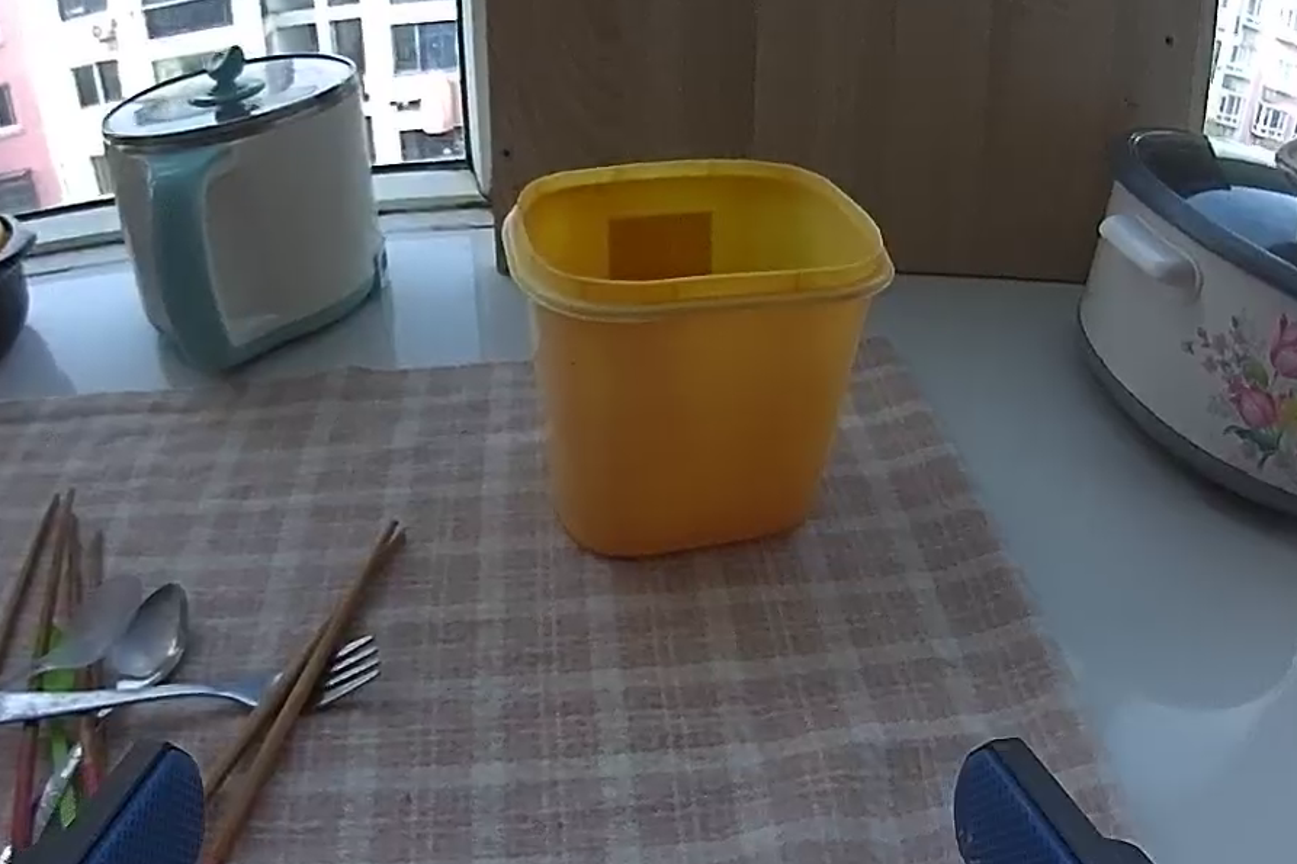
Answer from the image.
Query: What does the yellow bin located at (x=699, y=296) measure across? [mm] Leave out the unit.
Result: 126
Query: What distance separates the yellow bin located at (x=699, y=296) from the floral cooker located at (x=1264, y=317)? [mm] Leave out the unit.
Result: 306
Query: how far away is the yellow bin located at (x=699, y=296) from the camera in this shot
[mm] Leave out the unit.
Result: 299
